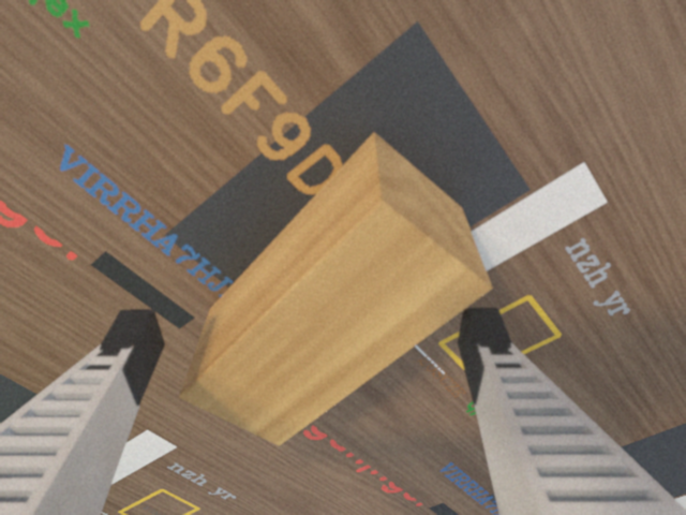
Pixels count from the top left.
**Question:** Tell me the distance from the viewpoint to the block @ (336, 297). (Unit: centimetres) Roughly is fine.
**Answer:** 11 centimetres

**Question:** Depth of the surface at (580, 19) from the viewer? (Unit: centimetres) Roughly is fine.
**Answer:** 11 centimetres

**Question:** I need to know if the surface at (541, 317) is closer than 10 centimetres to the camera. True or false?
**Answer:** false

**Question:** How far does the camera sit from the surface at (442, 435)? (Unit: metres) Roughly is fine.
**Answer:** 0.20 metres

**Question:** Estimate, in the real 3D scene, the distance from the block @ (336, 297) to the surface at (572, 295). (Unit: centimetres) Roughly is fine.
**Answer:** 9 centimetres

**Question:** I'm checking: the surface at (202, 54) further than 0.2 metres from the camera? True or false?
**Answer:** false

